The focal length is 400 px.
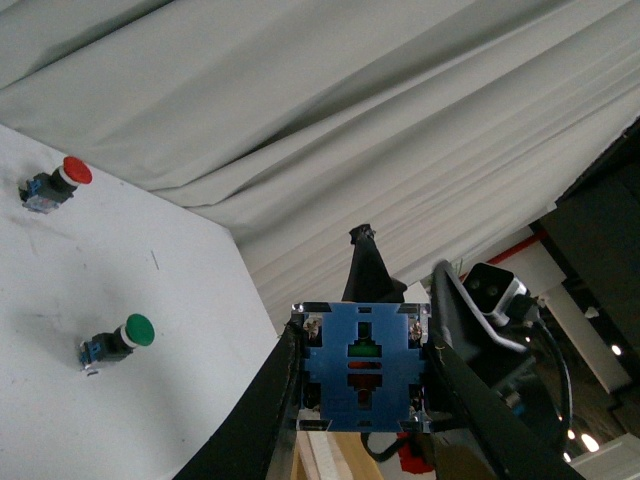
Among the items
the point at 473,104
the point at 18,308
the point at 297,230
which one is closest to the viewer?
the point at 18,308

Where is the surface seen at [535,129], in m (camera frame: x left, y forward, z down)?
(-0.631, 1.161, -0.341)

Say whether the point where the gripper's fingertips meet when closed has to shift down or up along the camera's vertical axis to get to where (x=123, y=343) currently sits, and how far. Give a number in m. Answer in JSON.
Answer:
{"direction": "down", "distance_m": 0.080}

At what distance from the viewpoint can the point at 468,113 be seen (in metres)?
0.920

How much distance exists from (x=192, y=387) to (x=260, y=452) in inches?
21.99

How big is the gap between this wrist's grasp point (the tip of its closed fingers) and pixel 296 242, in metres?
0.975

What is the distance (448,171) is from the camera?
1132mm

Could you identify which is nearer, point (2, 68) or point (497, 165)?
point (2, 68)

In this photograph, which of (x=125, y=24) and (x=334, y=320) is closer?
(x=334, y=320)

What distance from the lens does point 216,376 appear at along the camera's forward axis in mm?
634

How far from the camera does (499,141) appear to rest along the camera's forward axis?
1116 millimetres

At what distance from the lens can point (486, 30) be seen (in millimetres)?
704

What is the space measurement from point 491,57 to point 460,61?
8.4cm

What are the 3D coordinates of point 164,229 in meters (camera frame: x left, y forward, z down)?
(0.287, 0.730, -0.030)

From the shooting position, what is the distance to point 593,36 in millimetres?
870

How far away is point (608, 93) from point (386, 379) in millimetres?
1488

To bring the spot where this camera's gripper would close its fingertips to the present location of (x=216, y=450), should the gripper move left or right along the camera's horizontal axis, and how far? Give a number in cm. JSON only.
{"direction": "left", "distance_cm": 2.5}

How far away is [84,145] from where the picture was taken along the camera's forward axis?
57.6cm

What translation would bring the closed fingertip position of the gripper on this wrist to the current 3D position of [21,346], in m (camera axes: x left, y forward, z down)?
(0.291, 0.270, 0.074)

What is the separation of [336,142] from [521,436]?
79.0cm

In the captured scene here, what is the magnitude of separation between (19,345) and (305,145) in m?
0.563

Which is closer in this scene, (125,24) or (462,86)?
(125,24)

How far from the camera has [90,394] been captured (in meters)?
0.410

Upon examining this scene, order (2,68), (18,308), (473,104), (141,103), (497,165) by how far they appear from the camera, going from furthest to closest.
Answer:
(497,165) > (473,104) > (141,103) > (2,68) > (18,308)

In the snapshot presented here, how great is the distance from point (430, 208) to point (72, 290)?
1.093 m

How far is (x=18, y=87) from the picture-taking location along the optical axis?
17.88 inches

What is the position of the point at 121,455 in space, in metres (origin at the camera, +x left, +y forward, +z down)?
(0.204, 0.405, 0.215)
